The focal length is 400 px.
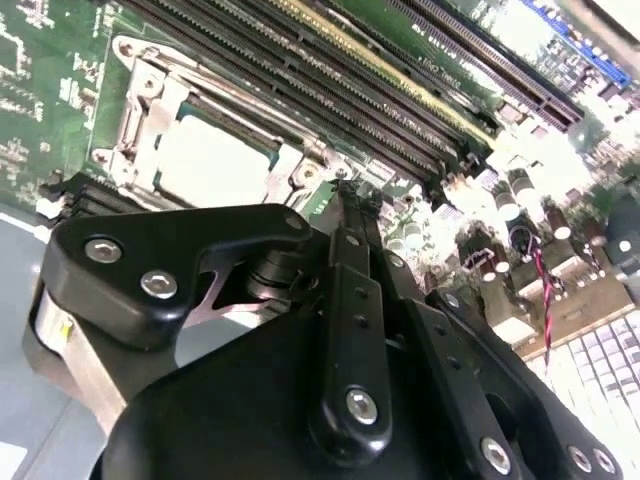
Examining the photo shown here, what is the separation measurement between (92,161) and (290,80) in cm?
10.5

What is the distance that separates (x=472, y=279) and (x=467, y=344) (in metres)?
0.106

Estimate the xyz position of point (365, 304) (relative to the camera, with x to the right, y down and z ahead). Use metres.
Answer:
(0.010, 0.015, 0.088)

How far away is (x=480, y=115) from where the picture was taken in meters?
0.141

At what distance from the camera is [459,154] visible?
0.149 m

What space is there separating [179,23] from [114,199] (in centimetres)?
9.6

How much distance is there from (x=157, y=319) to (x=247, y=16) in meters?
0.107

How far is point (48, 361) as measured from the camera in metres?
0.079

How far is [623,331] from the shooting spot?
151 millimetres

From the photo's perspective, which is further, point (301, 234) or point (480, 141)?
point (480, 141)

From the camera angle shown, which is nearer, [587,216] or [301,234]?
[301,234]

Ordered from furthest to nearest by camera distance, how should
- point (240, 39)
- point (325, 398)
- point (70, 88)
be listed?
point (70, 88) → point (240, 39) → point (325, 398)

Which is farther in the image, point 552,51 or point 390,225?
point 390,225

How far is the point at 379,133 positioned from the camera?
15.4 cm

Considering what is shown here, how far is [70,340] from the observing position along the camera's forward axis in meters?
0.072

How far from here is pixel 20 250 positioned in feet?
0.657

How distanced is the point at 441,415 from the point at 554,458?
2.6 centimetres

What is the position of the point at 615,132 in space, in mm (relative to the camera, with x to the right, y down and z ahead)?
(109, -39, 143)

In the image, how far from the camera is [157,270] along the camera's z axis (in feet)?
0.246

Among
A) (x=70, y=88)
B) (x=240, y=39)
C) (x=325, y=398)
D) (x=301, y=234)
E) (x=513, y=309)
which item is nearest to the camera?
(x=325, y=398)

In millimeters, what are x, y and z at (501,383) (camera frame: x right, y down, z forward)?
(44, 35, 94)

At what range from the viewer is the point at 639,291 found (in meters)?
0.152

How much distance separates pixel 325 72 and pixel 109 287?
0.106 meters
